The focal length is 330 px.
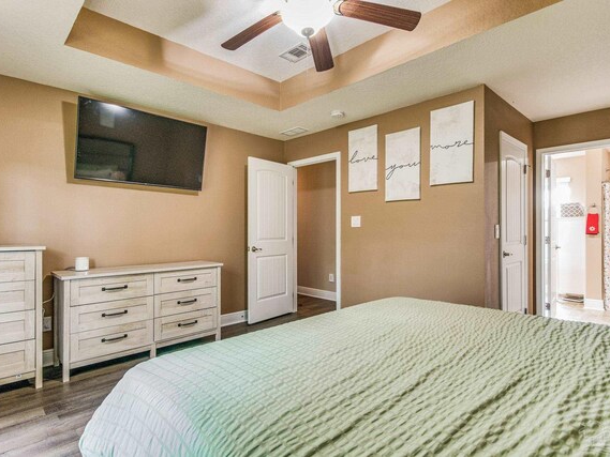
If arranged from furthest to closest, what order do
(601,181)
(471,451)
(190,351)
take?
1. (601,181)
2. (190,351)
3. (471,451)

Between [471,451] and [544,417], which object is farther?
[544,417]

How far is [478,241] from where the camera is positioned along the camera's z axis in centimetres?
282

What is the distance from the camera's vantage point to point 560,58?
7.87 ft

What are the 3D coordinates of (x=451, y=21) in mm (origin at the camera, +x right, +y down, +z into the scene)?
(952, -1345, 2194)

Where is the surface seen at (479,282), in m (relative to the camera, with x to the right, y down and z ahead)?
(1.45, 0.45, 2.81)

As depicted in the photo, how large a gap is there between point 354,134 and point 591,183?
143 inches

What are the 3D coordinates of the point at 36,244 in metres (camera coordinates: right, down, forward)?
(-2.17, 0.13, 2.63)

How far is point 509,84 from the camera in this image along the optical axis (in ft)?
9.25

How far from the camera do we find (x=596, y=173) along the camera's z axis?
186 inches

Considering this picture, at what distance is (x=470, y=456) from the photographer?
0.64m

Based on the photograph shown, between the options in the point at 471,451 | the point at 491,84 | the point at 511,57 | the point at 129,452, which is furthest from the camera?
the point at 491,84

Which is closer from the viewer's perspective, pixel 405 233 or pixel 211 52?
pixel 211 52

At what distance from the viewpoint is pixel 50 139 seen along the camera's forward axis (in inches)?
106

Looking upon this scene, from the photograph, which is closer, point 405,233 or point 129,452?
point 129,452

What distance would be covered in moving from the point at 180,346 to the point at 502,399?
3.00 meters

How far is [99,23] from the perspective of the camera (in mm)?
2213

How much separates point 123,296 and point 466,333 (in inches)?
97.0

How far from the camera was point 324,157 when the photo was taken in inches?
160

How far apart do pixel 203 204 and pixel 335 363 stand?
2987 millimetres

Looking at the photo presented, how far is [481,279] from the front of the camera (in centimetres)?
280

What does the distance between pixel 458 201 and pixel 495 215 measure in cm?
39

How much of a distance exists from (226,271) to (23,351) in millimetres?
2015
